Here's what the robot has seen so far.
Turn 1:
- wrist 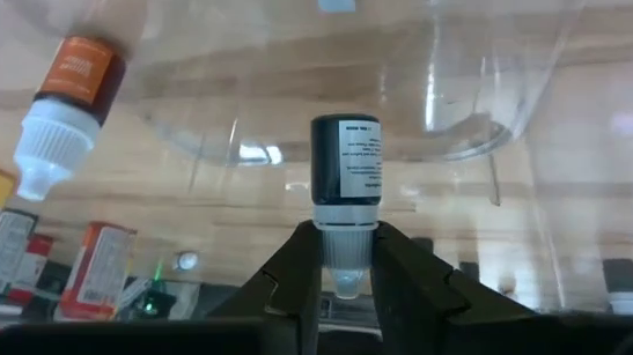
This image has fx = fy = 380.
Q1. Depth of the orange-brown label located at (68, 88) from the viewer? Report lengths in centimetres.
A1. 10.2

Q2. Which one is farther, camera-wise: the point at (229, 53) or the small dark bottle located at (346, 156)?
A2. point at (229, 53)

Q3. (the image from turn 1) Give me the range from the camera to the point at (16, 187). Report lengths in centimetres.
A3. 25.1

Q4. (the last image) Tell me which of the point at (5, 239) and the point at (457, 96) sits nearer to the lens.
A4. point at (457, 96)

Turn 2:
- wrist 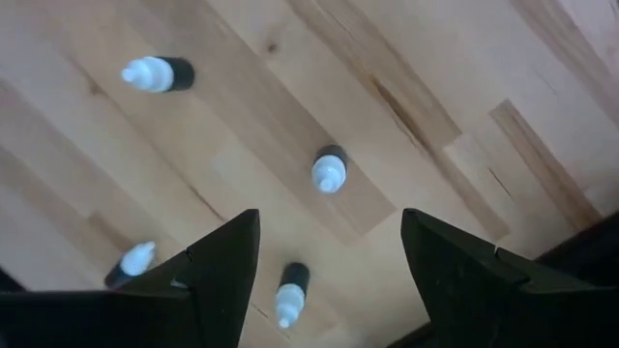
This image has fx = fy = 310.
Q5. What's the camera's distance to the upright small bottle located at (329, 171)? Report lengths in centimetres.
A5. 15.6

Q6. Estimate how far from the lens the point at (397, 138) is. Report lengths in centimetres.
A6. 18.7

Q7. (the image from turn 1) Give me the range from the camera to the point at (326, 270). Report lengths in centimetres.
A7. 9.8

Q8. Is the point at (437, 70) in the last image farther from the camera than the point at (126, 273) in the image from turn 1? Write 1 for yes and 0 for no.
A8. 0

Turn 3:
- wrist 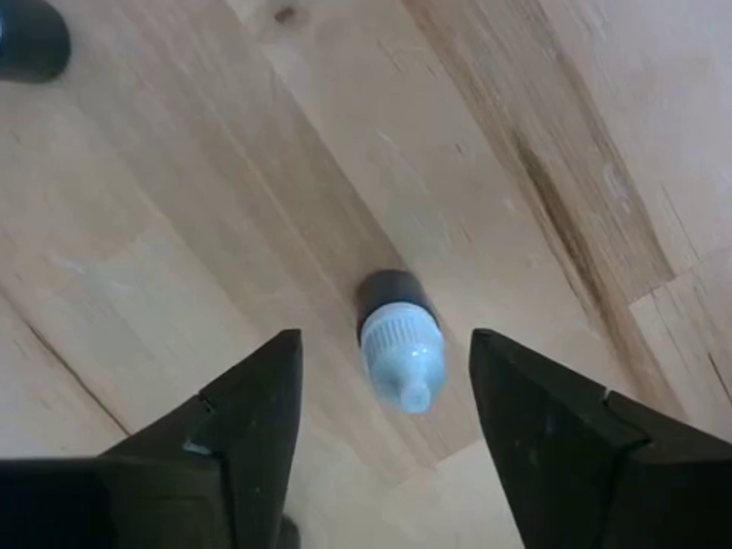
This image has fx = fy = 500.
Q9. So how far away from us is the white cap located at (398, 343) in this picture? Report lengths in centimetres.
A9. 9.4

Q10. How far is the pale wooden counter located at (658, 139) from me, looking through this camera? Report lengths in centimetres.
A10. 12.5

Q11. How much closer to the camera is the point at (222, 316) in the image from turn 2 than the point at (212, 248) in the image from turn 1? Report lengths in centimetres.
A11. 30.3

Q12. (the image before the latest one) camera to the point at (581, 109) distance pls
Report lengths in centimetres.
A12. 17.0

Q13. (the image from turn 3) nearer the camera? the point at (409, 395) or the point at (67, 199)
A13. point at (409, 395)

